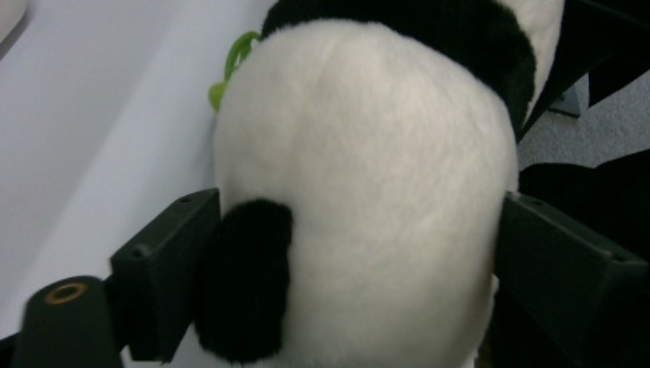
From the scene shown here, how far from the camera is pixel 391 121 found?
0.303ft

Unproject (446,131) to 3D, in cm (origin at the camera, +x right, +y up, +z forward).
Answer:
(3.5, 1.5, 9.5)

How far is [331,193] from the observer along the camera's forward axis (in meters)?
0.093

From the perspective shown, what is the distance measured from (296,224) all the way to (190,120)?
6.19 inches

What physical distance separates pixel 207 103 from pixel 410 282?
18.8 centimetres

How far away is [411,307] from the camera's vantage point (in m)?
0.095

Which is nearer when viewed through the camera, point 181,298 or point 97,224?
point 181,298

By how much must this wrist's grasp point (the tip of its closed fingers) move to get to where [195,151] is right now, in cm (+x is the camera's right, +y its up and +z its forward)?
(-9.2, 2.8, 9.7)

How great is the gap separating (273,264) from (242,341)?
0.022 metres

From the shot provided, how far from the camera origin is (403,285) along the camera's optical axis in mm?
93

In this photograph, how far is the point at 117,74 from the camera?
225mm

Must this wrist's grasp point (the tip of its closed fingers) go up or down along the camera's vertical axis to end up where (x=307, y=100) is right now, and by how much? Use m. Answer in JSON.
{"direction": "up", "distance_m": 0.031}

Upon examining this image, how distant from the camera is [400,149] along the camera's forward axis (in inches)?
3.62

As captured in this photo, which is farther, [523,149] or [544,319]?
[523,149]

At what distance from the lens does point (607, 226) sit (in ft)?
0.874

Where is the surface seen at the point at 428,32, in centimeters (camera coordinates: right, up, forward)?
(3.4, 4.9, 10.8)

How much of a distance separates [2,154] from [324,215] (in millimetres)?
211

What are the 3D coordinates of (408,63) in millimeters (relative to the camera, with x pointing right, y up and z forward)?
(25, 35, 98)

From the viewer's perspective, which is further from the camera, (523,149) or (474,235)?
(523,149)

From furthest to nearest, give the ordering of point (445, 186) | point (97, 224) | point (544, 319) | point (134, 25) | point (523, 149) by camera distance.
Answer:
point (523, 149) → point (134, 25) → point (97, 224) → point (445, 186) → point (544, 319)

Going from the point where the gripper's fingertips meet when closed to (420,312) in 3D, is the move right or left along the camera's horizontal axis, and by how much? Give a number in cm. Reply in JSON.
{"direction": "right", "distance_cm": 1.8}

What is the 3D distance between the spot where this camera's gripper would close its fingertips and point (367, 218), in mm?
22

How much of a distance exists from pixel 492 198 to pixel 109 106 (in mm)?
230

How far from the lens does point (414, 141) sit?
9.2 cm

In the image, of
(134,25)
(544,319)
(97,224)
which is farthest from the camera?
(134,25)

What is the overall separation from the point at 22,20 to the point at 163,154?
14.7cm

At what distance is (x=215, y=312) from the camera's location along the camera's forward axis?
80mm
